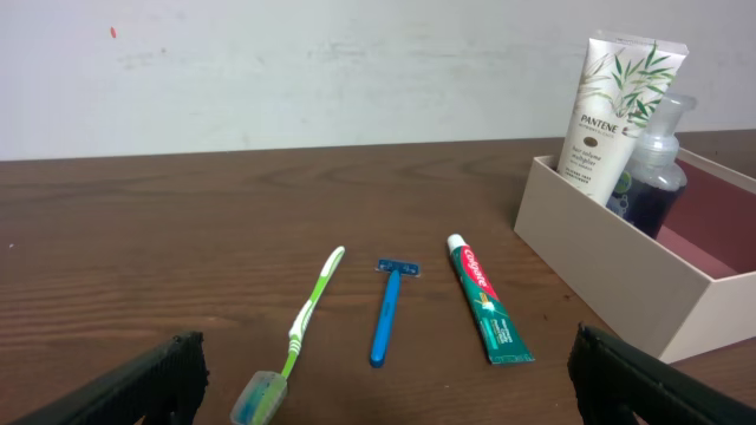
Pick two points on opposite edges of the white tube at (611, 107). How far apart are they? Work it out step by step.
Real size ≈ 6.1 cm
Edges: (577, 89), (645, 125)
Apparent size = sqrt((645 - 577)^2 + (125 - 89)^2) = 77 px
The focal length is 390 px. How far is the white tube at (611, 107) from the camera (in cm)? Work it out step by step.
Depth = focal length * real size / apparent size = 390 * 6.1 / 77 = 30.9 cm
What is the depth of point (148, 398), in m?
0.078
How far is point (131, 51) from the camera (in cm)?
49.0
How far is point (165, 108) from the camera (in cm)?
53.5
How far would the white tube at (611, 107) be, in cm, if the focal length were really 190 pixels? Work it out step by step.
Depth = focal length * real size / apparent size = 190 * 6.1 / 77 = 15.1 cm
